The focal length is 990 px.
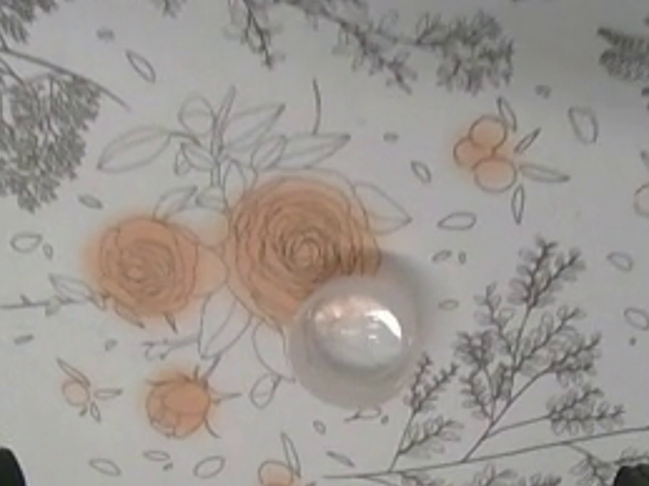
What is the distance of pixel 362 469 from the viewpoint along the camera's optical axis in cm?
26.3

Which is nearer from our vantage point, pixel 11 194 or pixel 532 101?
pixel 532 101

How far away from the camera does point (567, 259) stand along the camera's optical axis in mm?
239

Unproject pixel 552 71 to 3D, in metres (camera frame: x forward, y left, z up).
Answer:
(0.229, -0.052, 0.039)

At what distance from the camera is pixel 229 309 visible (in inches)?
10.15

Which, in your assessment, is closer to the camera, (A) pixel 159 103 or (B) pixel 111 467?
(A) pixel 159 103

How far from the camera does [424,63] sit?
23.3 cm

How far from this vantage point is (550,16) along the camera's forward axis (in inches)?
8.91

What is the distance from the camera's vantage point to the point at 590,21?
225 mm

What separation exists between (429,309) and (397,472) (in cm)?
4.7

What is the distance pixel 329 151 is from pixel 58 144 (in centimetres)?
7.0

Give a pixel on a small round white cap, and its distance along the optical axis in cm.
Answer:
(354,331), 25.3 cm

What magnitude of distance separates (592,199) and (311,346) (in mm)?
79

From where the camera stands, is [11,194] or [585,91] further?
[11,194]

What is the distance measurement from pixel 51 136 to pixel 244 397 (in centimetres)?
8.4

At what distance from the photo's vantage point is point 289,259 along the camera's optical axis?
25.1cm

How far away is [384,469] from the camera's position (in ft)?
0.860

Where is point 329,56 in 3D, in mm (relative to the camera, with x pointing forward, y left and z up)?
(237, -1, 43)
